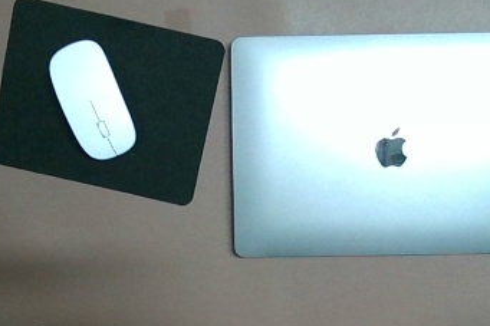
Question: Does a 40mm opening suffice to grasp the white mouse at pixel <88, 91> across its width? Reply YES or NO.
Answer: NO

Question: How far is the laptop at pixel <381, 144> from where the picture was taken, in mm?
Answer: That's 537mm.

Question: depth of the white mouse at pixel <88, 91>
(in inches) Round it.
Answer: About 20in.

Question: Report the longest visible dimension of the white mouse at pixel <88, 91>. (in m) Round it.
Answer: Probably 0.11m.

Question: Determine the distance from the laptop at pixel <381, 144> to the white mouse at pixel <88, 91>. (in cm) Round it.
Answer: Around 28cm.

